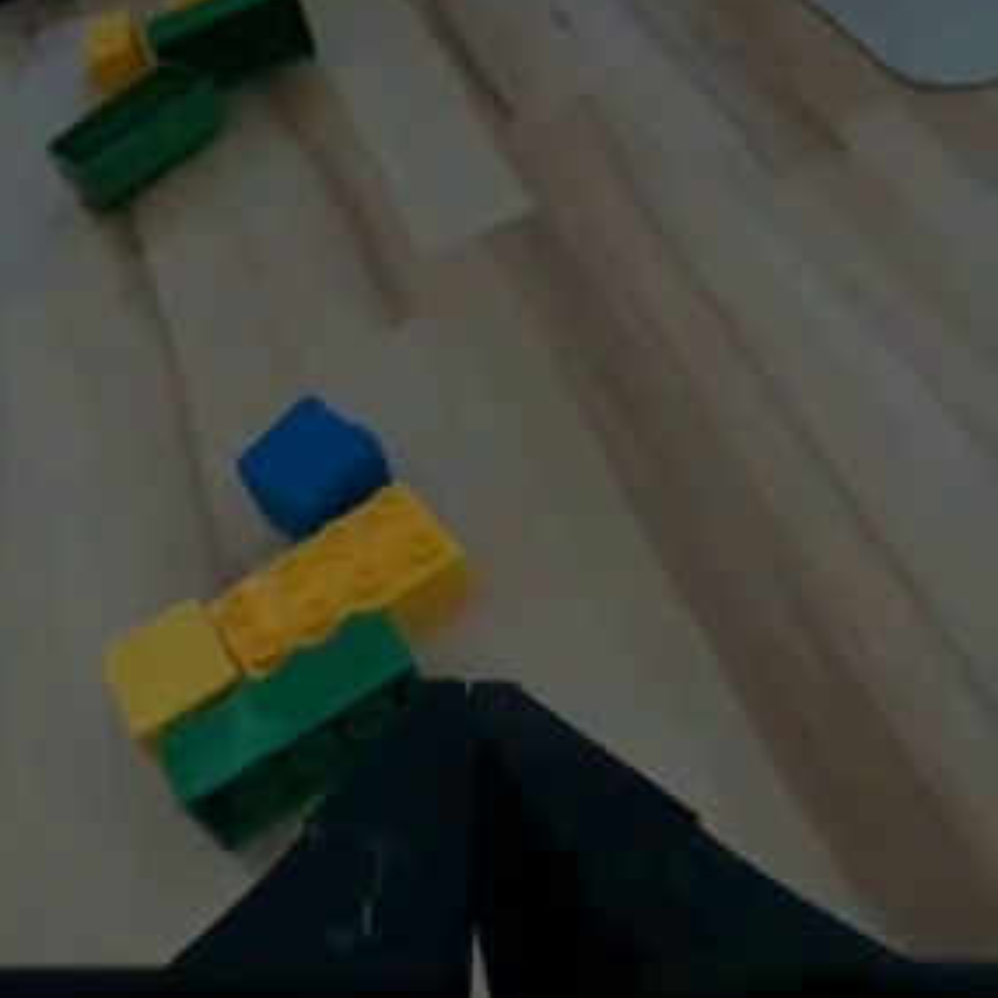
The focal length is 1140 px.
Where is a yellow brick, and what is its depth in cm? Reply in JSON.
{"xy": [379, 562], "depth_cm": 29.8}
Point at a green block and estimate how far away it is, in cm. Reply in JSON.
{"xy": [257, 754], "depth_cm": 26.4}
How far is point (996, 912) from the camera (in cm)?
23.4
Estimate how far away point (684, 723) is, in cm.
27.4
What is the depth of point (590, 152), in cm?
39.6
